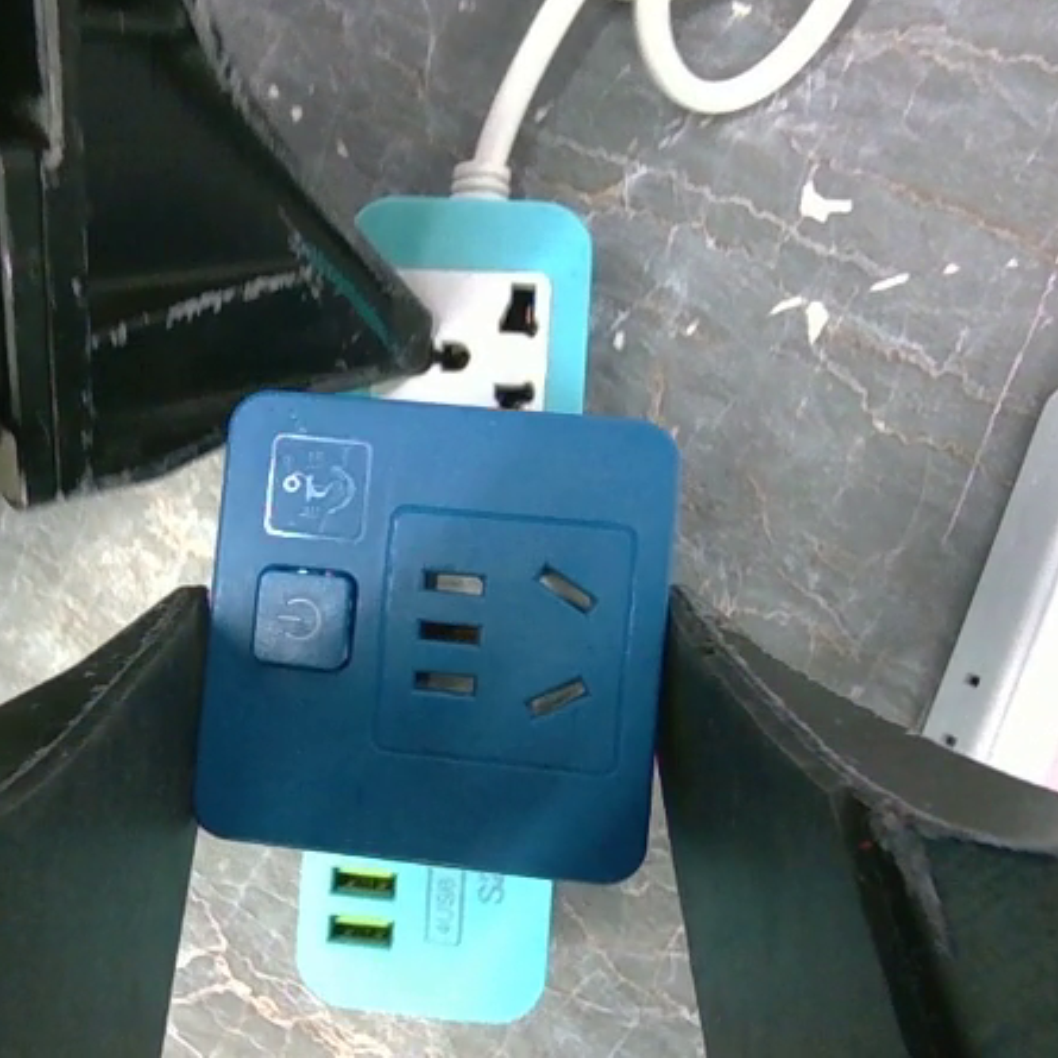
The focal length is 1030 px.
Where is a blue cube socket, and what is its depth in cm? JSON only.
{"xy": [452, 754], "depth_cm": 12.7}
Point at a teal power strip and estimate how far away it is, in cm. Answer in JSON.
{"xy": [417, 937], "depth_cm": 19.6}
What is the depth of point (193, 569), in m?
0.236
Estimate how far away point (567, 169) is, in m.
0.227
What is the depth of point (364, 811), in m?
0.127
